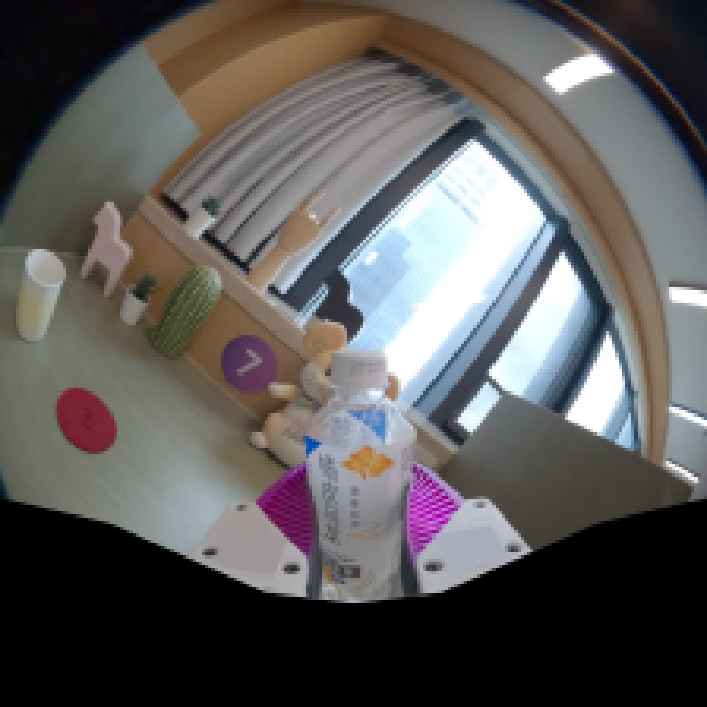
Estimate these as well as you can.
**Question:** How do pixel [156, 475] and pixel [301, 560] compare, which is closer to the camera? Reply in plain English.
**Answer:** In the depth comparison of pixel [156, 475] and pixel [301, 560], the closer one is pixel [301, 560].

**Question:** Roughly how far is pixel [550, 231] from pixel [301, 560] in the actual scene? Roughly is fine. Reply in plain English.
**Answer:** The real-world distance between pixel [550, 231] and pixel [301, 560] is approximately 175 cm.

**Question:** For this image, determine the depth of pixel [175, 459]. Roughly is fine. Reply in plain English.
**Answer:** The photo places pixel [175, 459] at a depth of 27 cm.

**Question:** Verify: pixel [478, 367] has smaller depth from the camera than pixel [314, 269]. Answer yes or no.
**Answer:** no

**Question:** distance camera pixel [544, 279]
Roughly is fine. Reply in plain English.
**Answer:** The distance between the lens and pixel [544, 279] is 115 cm.

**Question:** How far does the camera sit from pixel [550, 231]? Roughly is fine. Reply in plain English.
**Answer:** Seen from the camera, pixel [550, 231] lies at a depth of 116 cm.

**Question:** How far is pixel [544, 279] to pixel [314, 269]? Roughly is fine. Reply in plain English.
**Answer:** The segment joining pixel [544, 279] and pixel [314, 269] has a length of 115 cm.

